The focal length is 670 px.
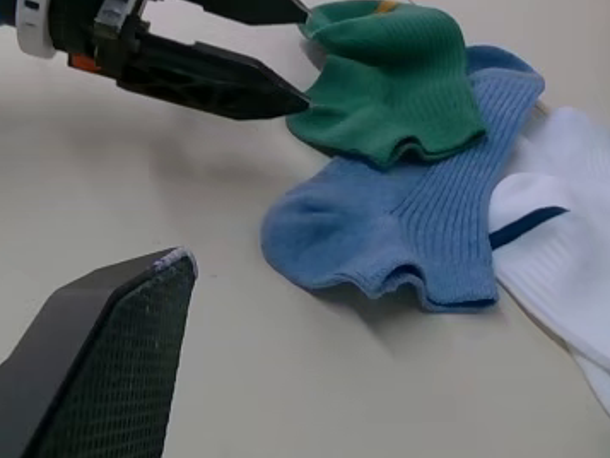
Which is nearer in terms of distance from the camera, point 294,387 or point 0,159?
point 294,387

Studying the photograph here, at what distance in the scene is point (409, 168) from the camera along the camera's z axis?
29.5 cm

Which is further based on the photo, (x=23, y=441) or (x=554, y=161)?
(x=554, y=161)

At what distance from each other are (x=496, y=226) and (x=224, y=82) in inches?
4.81

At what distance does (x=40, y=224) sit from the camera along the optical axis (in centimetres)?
25.6

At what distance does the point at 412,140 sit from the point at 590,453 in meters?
0.150

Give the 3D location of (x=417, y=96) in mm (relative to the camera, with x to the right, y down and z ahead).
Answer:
(55, -65, 321)

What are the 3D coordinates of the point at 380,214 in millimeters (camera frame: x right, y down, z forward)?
(29, -5, 259)

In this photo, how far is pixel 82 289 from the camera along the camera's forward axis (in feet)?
0.258

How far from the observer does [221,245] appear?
9.98 inches

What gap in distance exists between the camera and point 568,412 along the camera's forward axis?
8.23 inches

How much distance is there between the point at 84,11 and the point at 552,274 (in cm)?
20.6

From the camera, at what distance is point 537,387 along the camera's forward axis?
0.216 m

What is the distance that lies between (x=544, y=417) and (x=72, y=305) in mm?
173

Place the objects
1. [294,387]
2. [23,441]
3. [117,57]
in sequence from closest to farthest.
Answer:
[23,441]
[294,387]
[117,57]

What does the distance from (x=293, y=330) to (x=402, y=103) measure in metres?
0.144

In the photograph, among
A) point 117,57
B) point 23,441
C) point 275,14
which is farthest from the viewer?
point 275,14

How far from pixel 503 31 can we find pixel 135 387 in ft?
1.331

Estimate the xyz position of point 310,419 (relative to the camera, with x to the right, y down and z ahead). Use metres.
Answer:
(0.002, 0.056, 0.201)

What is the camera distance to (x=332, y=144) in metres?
0.304

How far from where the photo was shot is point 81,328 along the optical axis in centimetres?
7.1

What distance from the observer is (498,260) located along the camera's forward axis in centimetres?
25.3

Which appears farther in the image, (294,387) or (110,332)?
(294,387)
